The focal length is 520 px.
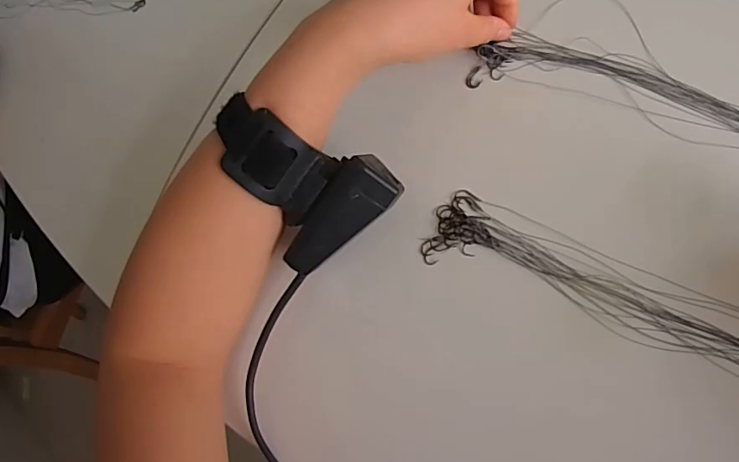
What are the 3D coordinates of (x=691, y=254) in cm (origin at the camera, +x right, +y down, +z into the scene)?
(16.8, 1.5, 23.3)

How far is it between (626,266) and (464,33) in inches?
6.00

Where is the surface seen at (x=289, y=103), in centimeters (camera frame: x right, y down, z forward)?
(-3.9, -5.8, 23.5)

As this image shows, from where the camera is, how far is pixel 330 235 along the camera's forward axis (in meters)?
0.266

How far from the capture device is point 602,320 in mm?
241

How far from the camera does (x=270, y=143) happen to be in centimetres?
23.6

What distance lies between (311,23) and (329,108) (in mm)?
42

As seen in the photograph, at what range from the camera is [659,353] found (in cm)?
22.6

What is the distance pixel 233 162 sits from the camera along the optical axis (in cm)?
23.5

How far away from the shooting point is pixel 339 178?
25.8 cm

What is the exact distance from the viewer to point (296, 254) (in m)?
0.271

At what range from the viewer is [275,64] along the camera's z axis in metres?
0.234

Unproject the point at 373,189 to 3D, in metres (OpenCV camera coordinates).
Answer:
(0.002, -0.021, 0.257)

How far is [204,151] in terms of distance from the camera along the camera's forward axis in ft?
0.819
